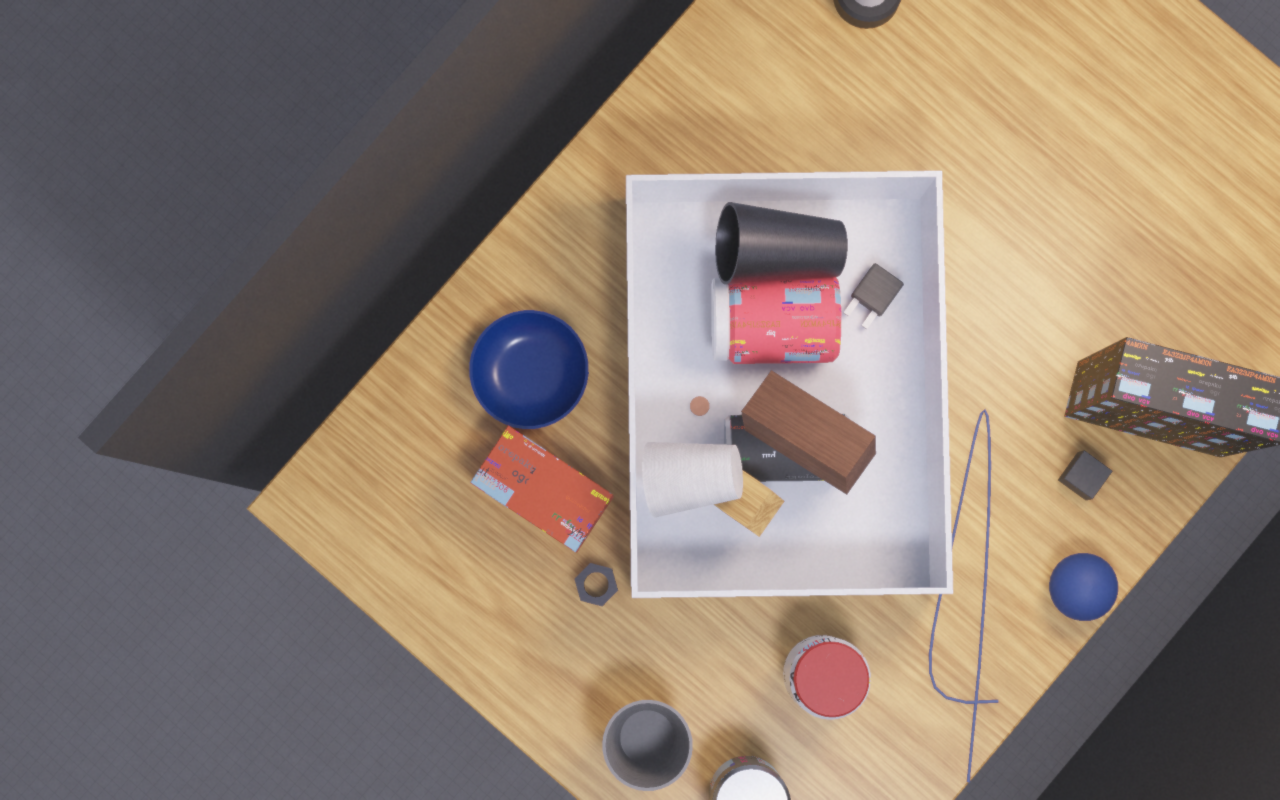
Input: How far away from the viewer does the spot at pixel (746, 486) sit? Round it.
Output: 2.0 m
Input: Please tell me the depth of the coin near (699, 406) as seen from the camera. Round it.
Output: 2.1 m
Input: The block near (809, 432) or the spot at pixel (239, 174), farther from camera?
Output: the spot at pixel (239, 174)
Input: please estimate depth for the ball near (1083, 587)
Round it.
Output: 2.0 m
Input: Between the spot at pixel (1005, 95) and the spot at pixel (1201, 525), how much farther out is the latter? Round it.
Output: 0.8 m
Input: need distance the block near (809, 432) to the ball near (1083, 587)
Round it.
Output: 0.3 m
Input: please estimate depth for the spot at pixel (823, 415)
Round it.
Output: 2.0 m
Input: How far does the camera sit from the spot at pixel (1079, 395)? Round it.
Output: 2.0 m
